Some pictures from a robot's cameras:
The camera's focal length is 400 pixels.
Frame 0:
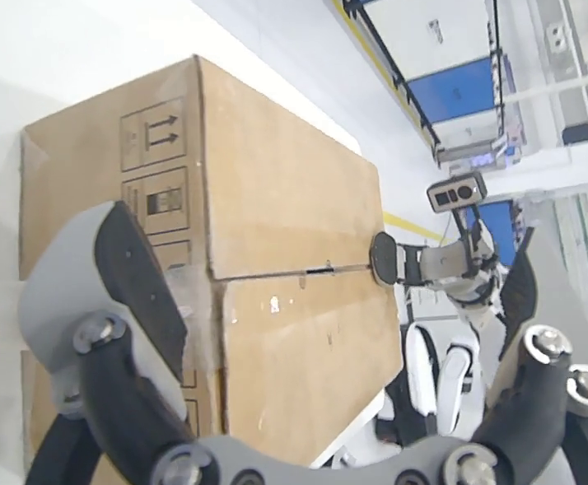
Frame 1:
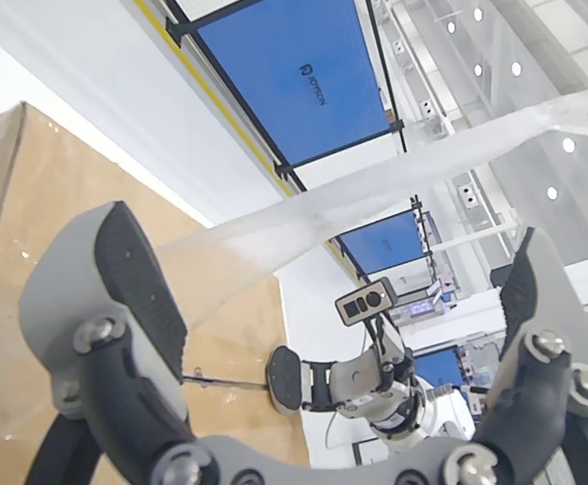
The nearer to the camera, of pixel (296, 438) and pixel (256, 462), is pixel (256, 462).
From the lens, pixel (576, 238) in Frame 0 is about 5.88 m away.
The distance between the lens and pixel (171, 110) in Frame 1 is 2.02 m.
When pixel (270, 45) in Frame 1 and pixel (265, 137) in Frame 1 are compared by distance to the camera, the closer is pixel (270, 45) in Frame 1.
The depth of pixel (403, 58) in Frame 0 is 3.55 m.
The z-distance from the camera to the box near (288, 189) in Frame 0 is 0.28 m.
